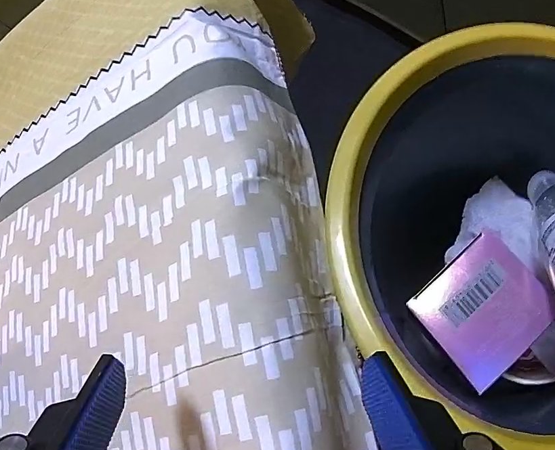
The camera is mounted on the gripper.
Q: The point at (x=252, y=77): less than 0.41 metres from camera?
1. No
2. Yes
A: 2. Yes
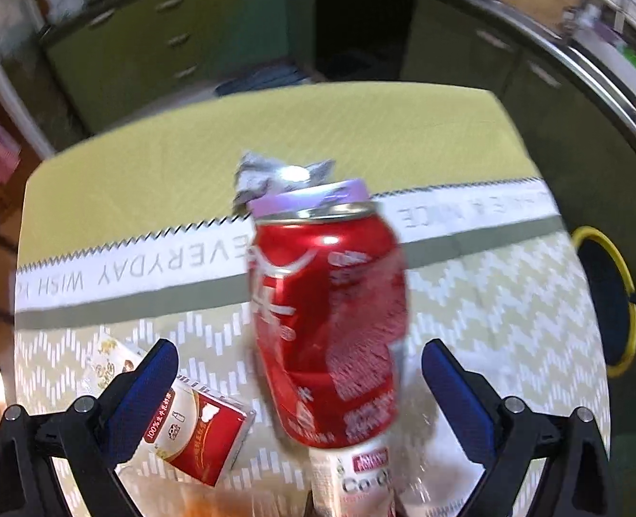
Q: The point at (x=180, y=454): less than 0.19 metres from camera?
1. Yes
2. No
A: 1. Yes
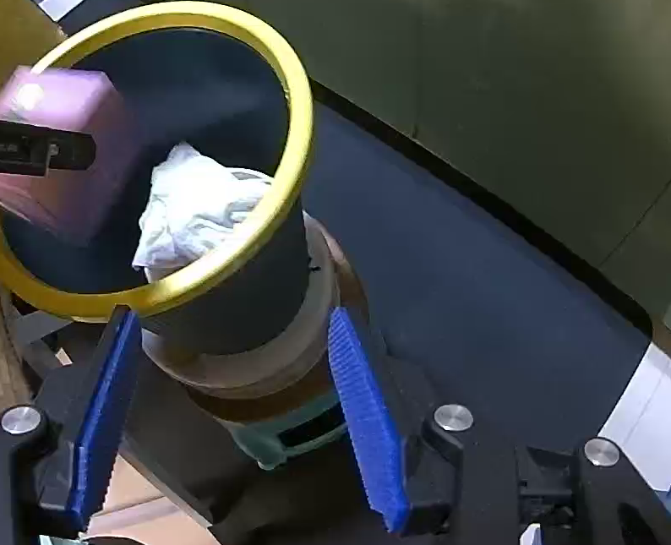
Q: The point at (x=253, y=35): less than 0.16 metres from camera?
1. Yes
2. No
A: 2. No
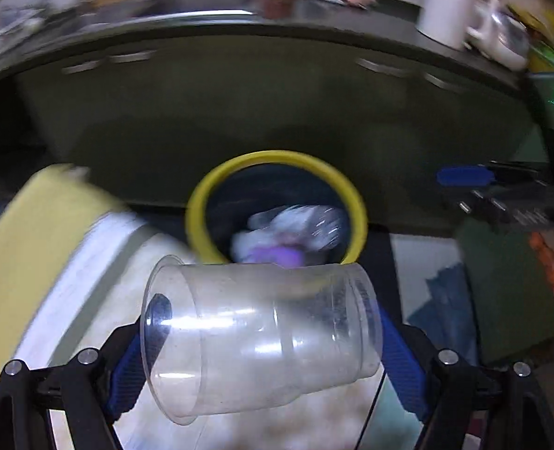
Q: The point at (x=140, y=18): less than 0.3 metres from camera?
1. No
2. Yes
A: 1. No
